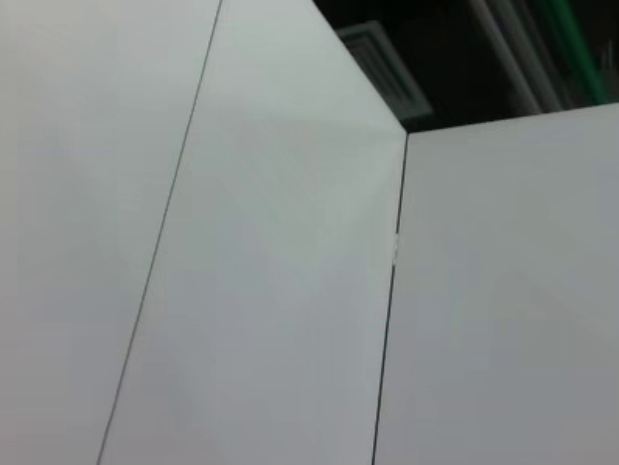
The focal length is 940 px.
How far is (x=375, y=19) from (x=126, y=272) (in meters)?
2.91

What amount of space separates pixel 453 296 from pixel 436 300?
2.1 cm

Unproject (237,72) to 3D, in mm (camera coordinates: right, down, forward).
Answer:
(-70, -154, 905)

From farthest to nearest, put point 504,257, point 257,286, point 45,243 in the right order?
point 504,257, point 257,286, point 45,243

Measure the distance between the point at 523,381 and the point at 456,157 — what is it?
1.082 ft

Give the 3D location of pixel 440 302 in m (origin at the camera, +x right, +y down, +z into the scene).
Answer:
(0.156, 0.083, 1.131)

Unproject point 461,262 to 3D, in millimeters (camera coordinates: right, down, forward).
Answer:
(184, 36, 1150)

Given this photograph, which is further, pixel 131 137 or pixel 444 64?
pixel 444 64

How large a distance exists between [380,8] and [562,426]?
263.6 centimetres

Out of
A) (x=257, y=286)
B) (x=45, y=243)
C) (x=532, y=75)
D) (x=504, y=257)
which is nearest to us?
(x=45, y=243)

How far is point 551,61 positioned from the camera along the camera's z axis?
131.26 inches

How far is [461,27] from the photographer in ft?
11.29

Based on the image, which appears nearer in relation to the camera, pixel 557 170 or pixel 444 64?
pixel 557 170

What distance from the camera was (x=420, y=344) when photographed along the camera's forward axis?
1.11 m

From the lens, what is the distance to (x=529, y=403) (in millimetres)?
1021

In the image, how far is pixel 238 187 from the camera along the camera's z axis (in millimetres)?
878

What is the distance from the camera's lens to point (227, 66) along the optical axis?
89.1 cm

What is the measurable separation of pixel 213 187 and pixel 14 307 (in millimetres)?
270

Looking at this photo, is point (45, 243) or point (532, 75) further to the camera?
point (532, 75)

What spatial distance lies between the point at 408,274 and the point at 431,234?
0.06 metres

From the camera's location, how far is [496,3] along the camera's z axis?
2.94 metres

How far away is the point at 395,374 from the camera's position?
3.622 ft

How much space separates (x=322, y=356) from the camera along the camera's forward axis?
981 millimetres
